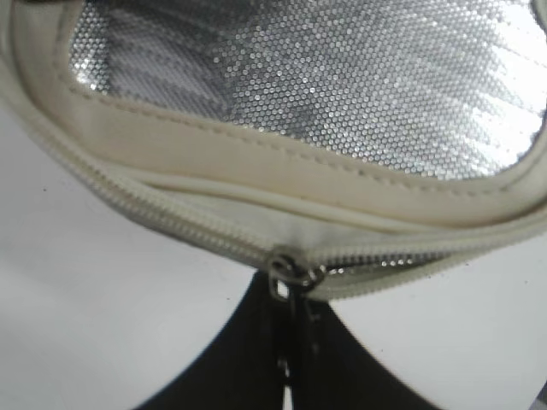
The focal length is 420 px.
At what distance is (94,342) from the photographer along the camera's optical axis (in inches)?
9.77

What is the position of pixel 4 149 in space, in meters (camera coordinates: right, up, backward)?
(-0.149, 0.023, -0.235)

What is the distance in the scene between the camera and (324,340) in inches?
3.24

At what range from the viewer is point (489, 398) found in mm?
265

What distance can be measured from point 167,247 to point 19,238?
0.269 ft

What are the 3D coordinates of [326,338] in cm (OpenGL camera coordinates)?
(1.0, -2.9, -8.3)

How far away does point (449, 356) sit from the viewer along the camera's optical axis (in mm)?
262

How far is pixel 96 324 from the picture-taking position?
0.247 meters

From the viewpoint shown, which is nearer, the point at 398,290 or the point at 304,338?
the point at 304,338

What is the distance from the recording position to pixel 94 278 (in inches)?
9.63

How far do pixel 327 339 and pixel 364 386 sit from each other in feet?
0.052

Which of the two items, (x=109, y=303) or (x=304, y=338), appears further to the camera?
(x=109, y=303)

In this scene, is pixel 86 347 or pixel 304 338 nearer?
pixel 304 338

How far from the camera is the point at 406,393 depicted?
0.065 m

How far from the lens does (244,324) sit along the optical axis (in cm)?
8.8

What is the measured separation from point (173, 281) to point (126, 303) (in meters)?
0.030

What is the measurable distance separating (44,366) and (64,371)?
12mm
